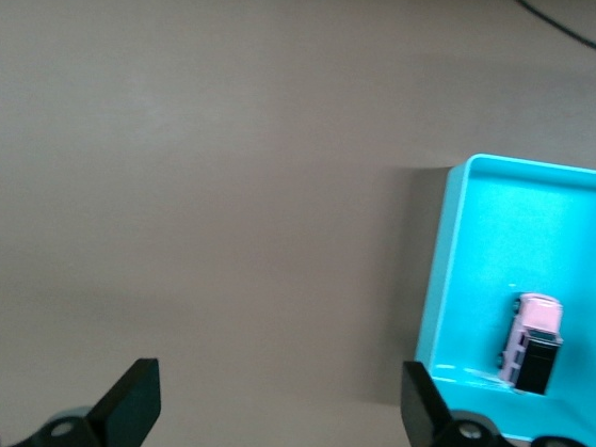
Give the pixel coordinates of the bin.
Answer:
(453, 282)

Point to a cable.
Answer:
(557, 25)

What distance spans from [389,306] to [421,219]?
0.422 ft

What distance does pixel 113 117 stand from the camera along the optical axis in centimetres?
57.3

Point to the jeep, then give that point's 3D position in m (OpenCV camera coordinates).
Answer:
(532, 341), at (0.299, 0.151, 0.513)

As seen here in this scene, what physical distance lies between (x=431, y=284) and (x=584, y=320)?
0.696 feet

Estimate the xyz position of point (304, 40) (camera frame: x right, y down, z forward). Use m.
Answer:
(0.009, -0.243, 0.543)

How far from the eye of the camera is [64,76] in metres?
0.572

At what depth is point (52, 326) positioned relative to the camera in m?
0.610

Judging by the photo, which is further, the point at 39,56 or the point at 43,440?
the point at 39,56

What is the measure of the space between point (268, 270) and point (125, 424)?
45.4cm

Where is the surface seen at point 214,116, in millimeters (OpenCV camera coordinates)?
(-112, -145, 562)

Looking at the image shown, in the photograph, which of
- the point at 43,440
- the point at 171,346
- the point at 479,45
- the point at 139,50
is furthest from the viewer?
the point at 171,346

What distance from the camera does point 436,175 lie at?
0.547 metres

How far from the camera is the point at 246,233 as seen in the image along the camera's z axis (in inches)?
22.62

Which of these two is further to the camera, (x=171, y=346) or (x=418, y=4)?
(x=171, y=346)

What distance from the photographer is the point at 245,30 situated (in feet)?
1.796

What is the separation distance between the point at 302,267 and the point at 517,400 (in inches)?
13.62

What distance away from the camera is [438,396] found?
123 millimetres

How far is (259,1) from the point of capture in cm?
54.3
